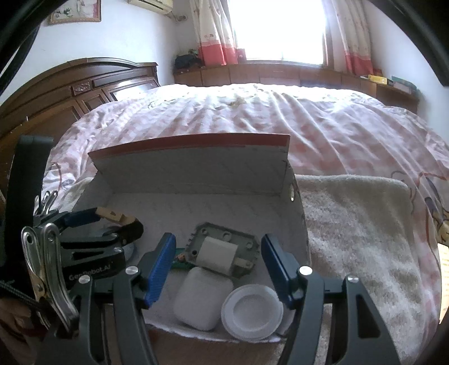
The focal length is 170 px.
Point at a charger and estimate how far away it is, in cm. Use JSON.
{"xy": [216, 254], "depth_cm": 12.8}
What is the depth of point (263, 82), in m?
1.77
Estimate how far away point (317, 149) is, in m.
0.26
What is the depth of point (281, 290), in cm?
7.2
